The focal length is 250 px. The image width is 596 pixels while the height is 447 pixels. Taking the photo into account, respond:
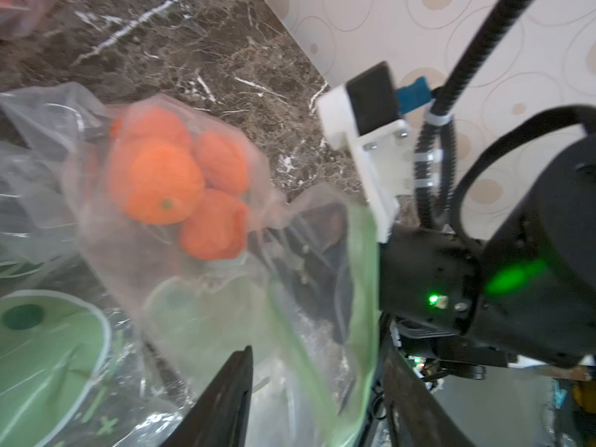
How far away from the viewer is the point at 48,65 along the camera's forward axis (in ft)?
0.904

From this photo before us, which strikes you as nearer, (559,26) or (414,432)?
(414,432)

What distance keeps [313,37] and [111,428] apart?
639 millimetres

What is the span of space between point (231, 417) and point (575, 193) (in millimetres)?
123

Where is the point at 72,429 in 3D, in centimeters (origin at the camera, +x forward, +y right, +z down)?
(20.6, -17.3, 14.9)

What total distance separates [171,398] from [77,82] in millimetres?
317

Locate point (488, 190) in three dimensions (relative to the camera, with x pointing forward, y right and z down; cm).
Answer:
(49.6, 39.8, -6.4)

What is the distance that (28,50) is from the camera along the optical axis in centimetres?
27.1

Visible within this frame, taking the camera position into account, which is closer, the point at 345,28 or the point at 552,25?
the point at 552,25

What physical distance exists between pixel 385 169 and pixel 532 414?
2.319 ft

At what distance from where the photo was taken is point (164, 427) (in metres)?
0.234

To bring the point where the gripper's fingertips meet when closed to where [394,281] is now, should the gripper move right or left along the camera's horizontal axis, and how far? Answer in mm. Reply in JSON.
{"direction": "right", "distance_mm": 50}

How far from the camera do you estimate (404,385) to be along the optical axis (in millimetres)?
74

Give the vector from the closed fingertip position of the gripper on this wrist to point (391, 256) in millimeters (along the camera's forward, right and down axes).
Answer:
(51, 49, -32)

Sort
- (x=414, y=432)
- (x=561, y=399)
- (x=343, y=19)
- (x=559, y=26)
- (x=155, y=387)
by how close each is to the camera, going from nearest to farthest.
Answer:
(x=414, y=432)
(x=155, y=387)
(x=559, y=26)
(x=343, y=19)
(x=561, y=399)

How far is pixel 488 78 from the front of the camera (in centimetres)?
39.6

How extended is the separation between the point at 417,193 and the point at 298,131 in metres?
0.303

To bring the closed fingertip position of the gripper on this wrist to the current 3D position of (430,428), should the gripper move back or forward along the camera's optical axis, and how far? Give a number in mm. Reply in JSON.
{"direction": "back", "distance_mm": 36}

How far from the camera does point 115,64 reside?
30.8 cm

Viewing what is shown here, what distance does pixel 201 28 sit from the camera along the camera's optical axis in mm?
383

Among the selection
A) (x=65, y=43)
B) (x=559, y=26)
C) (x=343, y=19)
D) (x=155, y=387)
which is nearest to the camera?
(x=155, y=387)

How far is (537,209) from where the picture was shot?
0.240ft

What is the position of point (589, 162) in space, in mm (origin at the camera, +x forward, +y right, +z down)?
(71, 90, -18)

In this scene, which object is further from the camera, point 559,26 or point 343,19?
point 343,19

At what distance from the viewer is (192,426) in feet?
0.213

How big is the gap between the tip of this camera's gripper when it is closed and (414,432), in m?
0.039

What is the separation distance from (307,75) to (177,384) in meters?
0.479
